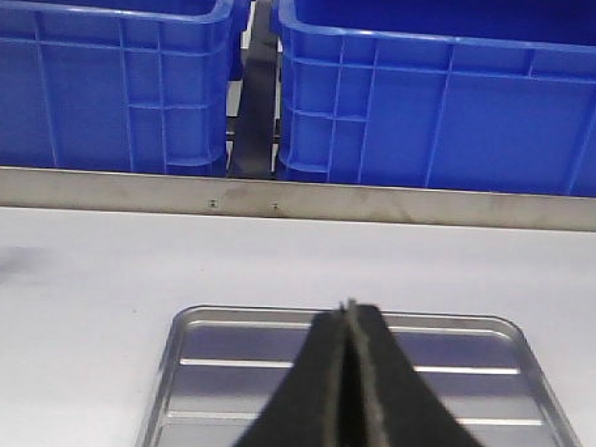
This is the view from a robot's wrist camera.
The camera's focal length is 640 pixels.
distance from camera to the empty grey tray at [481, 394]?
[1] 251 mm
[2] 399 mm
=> [2] 399 mm
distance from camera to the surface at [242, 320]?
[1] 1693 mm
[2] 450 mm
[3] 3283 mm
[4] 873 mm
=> [2] 450 mm
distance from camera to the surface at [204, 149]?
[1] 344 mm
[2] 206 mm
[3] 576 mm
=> [3] 576 mm
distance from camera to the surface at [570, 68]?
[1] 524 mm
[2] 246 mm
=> [1] 524 mm
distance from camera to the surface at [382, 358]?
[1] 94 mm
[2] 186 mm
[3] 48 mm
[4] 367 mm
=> [1] 94 mm
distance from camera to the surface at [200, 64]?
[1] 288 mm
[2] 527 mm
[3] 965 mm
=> [2] 527 mm
